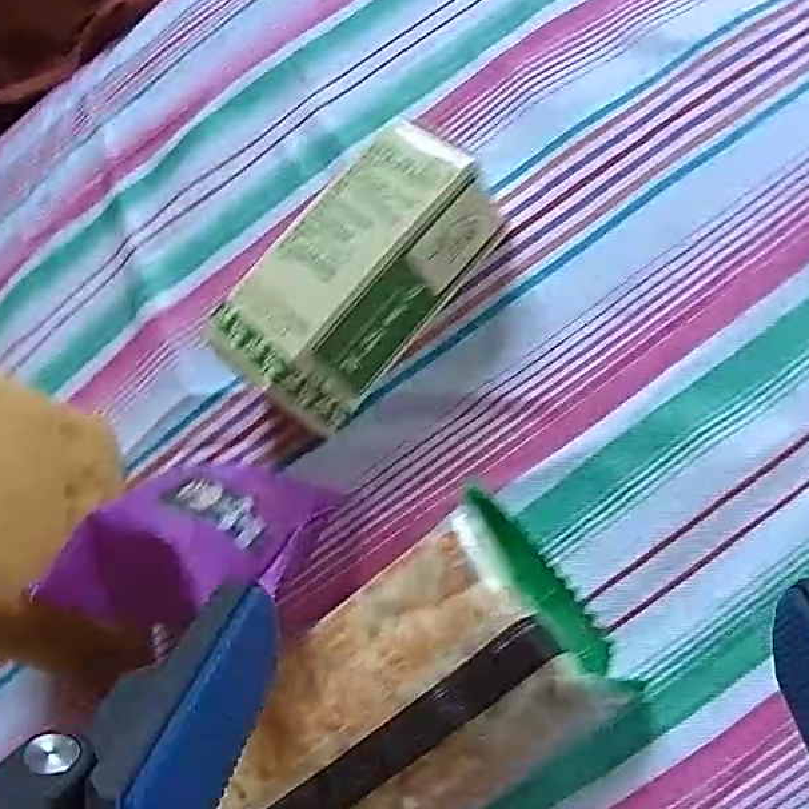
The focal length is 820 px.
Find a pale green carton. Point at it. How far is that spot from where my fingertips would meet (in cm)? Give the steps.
Where the fingertips would meet: at (530, 588), depth ~ 12.9 cm
Pale green carton: at (359, 271), depth ~ 17.8 cm
Ahead = object depth - fingertip depth = 17.8 - 12.9 = 4.9 cm
Right of the fingertips ~ -3.7 cm
Down from the fingertips ~ -5.6 cm
Total distance = sqrt(ahead**2 + right**2 + down**2) = sqrt(4.9**2 + (-3.7)**2 + (-5.6)**2) = 8.3 cm
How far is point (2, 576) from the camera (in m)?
0.15
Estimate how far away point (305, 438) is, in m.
0.20
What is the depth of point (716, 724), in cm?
14.4
